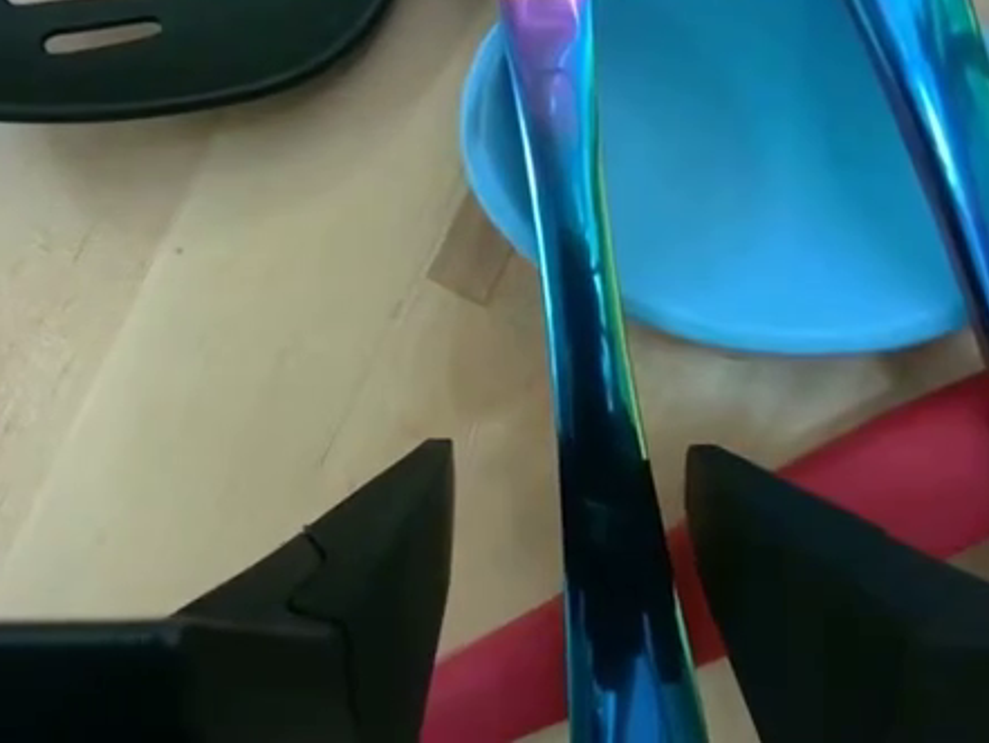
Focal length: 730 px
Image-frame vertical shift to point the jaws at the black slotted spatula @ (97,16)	up
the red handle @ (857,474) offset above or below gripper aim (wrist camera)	0.1 centimetres down
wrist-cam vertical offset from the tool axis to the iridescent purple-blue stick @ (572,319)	2.2 centimetres up
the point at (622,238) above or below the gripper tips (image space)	above
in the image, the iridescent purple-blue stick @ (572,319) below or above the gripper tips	above
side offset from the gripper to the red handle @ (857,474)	4.4 centimetres right
